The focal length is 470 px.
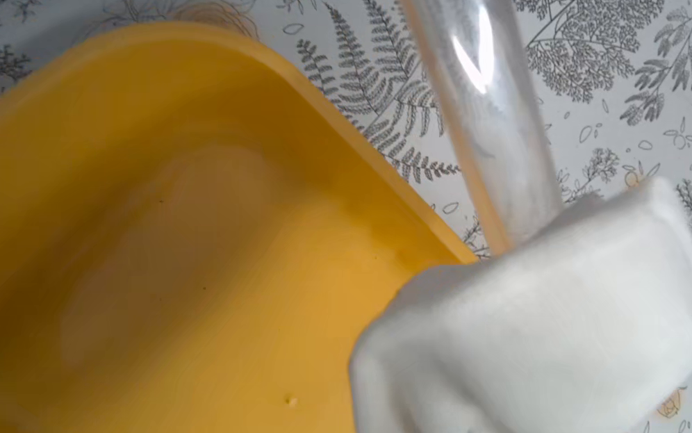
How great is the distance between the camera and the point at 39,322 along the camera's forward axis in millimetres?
207

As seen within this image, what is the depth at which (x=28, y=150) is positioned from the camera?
0.167 meters

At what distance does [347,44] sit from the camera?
23.1cm

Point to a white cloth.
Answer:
[538, 330]

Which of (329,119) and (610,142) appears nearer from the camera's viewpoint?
(329,119)

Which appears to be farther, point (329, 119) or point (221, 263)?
point (221, 263)

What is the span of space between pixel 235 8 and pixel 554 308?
206 mm

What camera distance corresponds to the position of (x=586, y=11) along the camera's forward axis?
0.797 feet

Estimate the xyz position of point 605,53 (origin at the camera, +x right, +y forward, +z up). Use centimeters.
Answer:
(14.9, 24.1, 8.7)

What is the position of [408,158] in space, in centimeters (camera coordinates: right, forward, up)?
(3.2, 22.8, 2.7)

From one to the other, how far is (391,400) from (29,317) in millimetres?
169

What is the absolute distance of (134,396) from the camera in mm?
207

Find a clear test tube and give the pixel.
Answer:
(481, 108)

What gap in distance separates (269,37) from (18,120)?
0.107 m

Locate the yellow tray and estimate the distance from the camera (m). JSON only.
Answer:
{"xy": [62, 286], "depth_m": 0.209}

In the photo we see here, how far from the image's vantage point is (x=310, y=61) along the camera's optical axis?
0.229m

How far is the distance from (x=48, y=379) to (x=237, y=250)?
3.05 inches

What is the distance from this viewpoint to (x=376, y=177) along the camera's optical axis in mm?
160

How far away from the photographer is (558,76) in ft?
0.779
